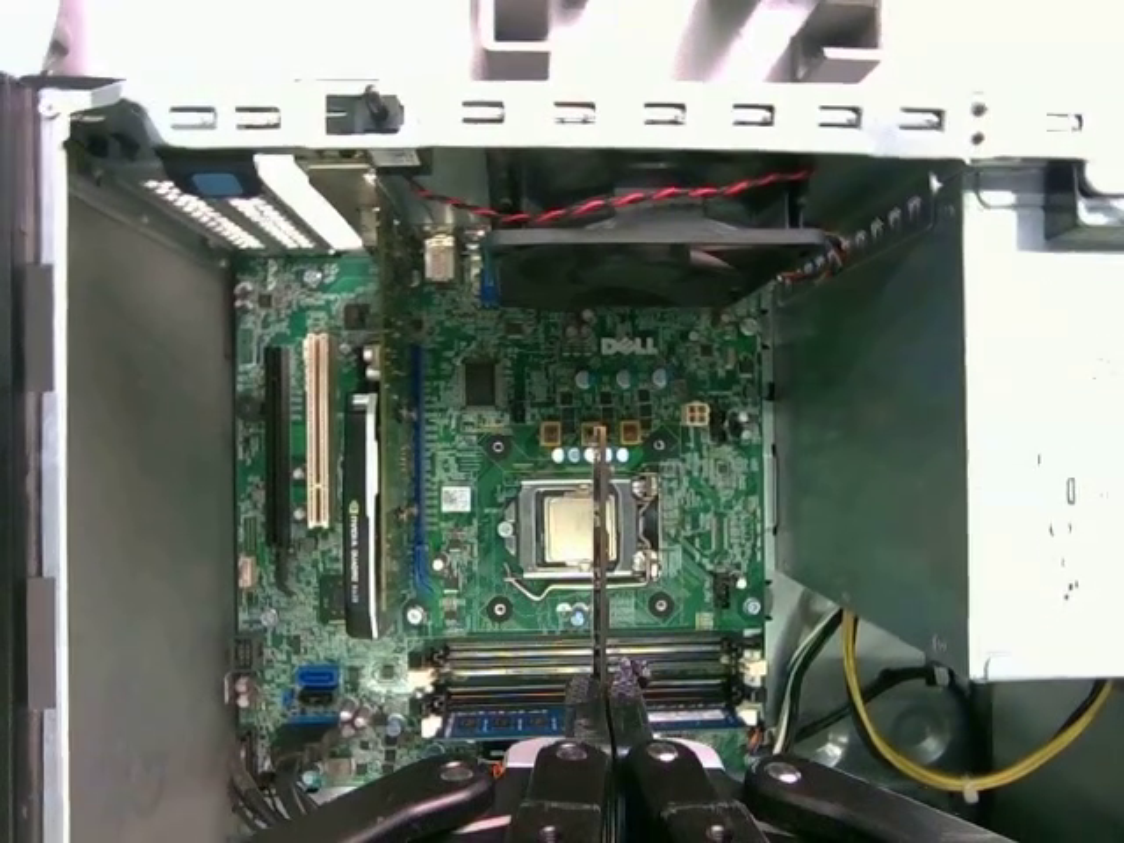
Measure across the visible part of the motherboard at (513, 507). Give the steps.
True span: about 24.2 cm
Edges: (239, 507), (761, 507)
Span in the image = 761 - 239 = 522 px
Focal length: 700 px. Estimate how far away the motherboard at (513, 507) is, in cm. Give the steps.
Distance from the camera = focal length * true span / span in the image = 700 * 24.2 / 522 = 32.5 cm
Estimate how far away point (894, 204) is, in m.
0.222
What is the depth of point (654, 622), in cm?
32.7
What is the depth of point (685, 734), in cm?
32.3
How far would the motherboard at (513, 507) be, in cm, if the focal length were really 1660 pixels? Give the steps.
Distance from the camera = focal length * true span / span in the image = 1660 * 24.2 / 522 = 77.0 cm
